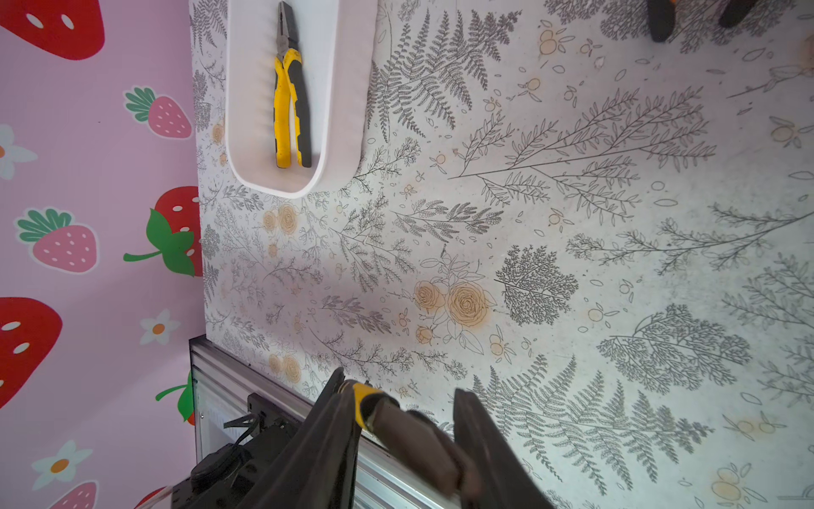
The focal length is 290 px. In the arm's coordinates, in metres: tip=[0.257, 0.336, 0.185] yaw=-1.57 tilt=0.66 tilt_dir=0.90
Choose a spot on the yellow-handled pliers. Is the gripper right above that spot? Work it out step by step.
Yellow-handled pliers: at (289, 87)
Spot straight below the gripper: (507, 300)
Offset right in the picture ≈ -0.241 m
Offset up in the picture ≈ 0.204 m
Picture right, in the arm's axes = (cos(yaw), sin(yaw)) = (cos(-1.57), sin(-1.57)) = (0.001, -1.000)
Picture up, in the arm's axes = (-sin(yaw), cos(yaw)) = (1.000, 0.001)
Move = offset right * picture right + offset up * picture up = -0.241 * (0.001, -1.000) + 0.204 * (1.000, 0.001) = (0.204, 0.241) m
Target = tip + move = (0.257, 0.336) + (0.204, 0.241) = (0.461, 0.577) m
Length of the move = sqrt(0.204^2 + 0.241^2) = 0.316 m
Lined up (within 0.02 m)? 0.316 >= 0.02, so no
